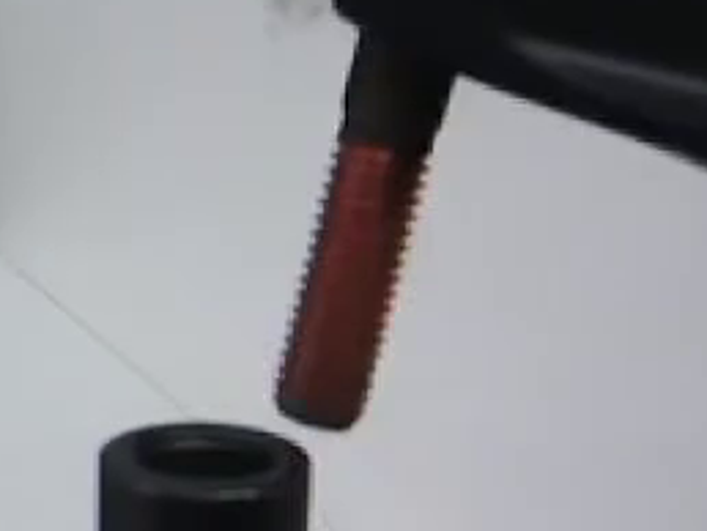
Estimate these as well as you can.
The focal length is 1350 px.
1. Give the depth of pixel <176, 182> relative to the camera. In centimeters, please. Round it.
That's 78 centimeters.
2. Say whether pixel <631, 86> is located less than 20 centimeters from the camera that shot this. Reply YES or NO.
YES
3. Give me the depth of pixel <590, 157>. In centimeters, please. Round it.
69 centimeters.
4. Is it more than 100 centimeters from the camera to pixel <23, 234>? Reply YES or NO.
NO
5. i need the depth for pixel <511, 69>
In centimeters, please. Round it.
Roughly 11 centimeters.
